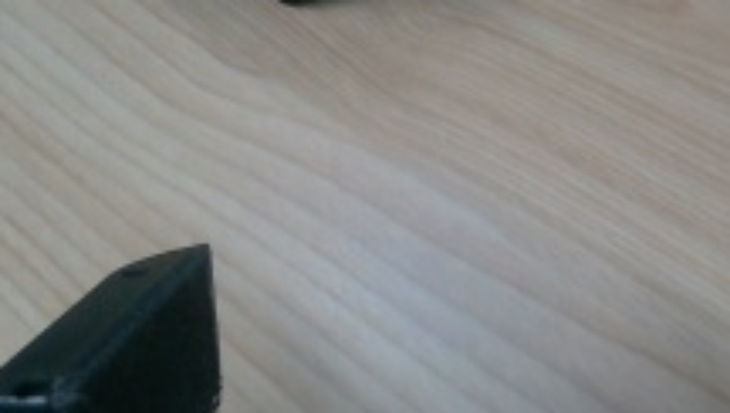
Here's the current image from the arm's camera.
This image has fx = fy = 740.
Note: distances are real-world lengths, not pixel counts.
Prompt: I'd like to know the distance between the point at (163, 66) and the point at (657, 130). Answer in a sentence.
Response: The actual distance between the point at (163, 66) and the point at (657, 130) is close to 4.9 inches.

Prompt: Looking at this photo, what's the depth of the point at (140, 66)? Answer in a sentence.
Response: In this image, the depth of the point at (140, 66) is roughly 7.7 inches.

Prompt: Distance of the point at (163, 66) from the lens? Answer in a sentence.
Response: In camera coordinates, the point at (163, 66) has a depth of 7.7 inches.

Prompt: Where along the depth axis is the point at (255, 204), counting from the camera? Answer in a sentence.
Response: The picture puts the point at (255, 204) at a depth of 6.5 inches.

